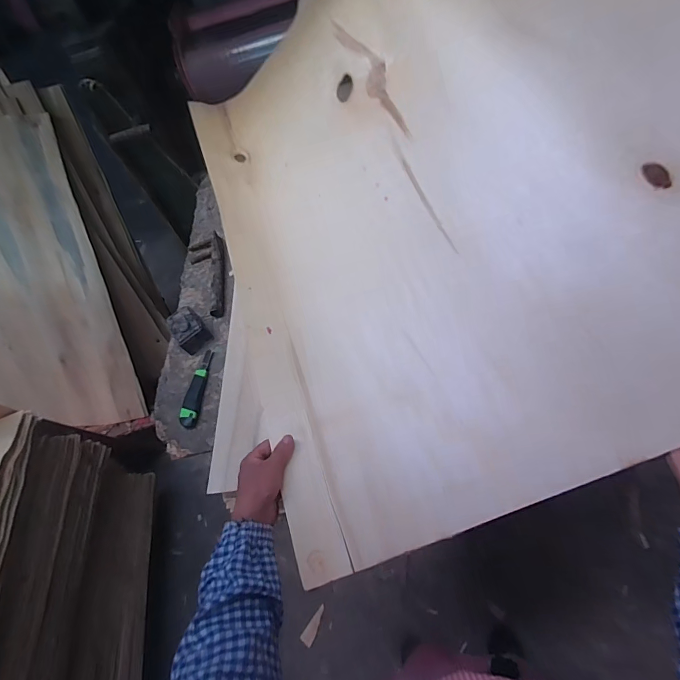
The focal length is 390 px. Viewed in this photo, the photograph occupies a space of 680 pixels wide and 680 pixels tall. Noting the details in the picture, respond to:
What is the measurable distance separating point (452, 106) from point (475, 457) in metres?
0.58

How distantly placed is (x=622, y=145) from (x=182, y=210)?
4.384ft

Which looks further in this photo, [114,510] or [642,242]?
[114,510]

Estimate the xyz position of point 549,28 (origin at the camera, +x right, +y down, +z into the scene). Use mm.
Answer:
(298, -443, 549)

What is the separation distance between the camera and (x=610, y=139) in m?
0.52

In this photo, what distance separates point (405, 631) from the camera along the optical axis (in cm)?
117.2

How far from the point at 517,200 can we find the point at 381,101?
1.240 feet

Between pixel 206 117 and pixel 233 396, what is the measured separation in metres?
0.81

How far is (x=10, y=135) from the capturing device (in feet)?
4.38

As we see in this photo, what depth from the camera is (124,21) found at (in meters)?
1.16

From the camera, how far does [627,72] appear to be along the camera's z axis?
0.50 m

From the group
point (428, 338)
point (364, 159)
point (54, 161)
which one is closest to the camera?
point (428, 338)

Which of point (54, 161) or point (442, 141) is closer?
point (442, 141)

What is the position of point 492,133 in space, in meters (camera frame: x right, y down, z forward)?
(0.245, -0.331, 0.619)

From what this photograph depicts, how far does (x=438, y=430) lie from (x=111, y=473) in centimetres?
113.2

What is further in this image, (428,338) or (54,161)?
(54,161)

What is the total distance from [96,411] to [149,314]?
45.0cm

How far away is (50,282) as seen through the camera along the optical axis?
1425mm

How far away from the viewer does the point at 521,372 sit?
0.55 metres

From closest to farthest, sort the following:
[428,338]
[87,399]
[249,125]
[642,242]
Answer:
[642,242] < [428,338] < [249,125] < [87,399]

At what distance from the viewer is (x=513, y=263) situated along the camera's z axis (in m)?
0.58

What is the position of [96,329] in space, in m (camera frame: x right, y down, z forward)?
(-0.931, -0.040, 1.474)

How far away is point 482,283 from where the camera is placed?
0.60 m
